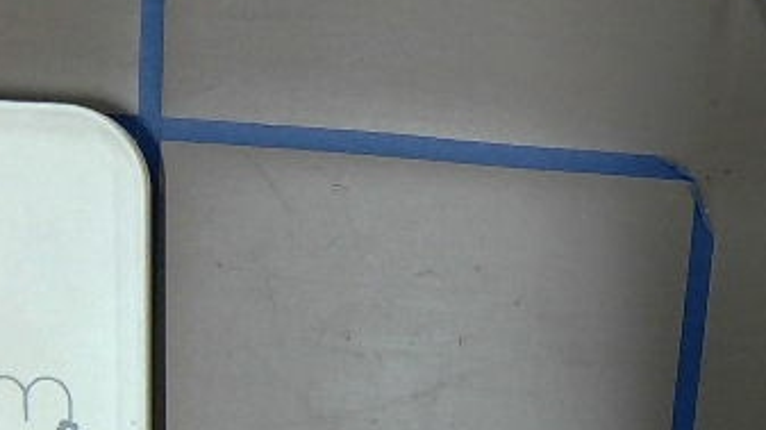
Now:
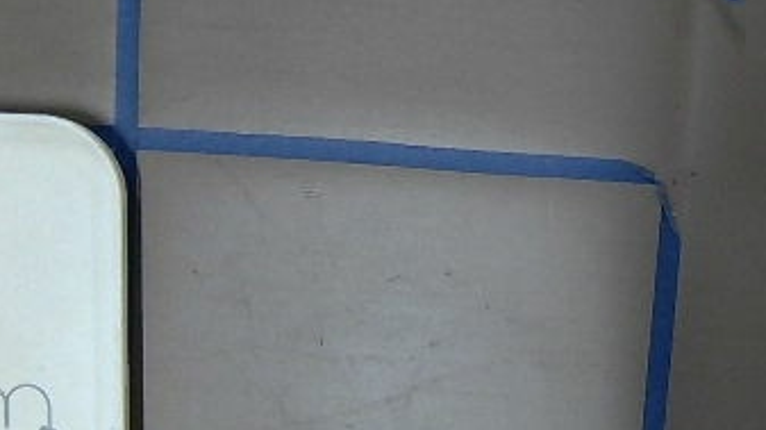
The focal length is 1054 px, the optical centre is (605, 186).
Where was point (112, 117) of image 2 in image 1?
[135, 107]
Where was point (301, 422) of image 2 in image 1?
[326, 417]
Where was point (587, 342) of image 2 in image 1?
[617, 339]
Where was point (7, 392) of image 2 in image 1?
[27, 385]
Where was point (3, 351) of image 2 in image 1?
[23, 343]
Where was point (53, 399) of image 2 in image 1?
[73, 392]
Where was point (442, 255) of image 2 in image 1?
[471, 251]
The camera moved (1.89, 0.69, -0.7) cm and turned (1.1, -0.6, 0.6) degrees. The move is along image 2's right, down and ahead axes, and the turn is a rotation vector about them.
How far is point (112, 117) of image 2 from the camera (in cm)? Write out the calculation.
Same point in image 1: (135, 107)
Lens distortion: small
Corrected for the turn = (135, 107) rotated by (-1.1, 0.6, -0.6) degrees = (148, 132)
Parallax in x = 148 − 112 = 36 px
Pixels from centre = 148 − 605 = -457 px
Depth = (focal length × move right − pixels from centre × move ahead) ÷ parallax = (1054 × 1.89 − (-457) × (-0.7)) ÷ 36 = (1992.06 − 319.9) ÷ 36 = 1672.16 ÷ 36 = 46.4 cm
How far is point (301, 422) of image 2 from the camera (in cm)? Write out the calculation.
Same point in image 1: (326, 417)
Lens distortion: small
Corrected for the turn = (326, 417) rotated by (-1.1, 0.6, -0.6) degrees = (339, 441)
Parallax in x = 339 − 301 = 38 px
Pixels from centre = 339 − 605 = -266 px
Depth = (focal length × move right − pixels from centre × move ahead) ÷ parallax = (1054 × 1.89 − (-266) × (-0.7)) ÷ 38 = (1992.06 − 186.2) ÷ 38 = 1805.86 ÷ 38 = 47.5 cm
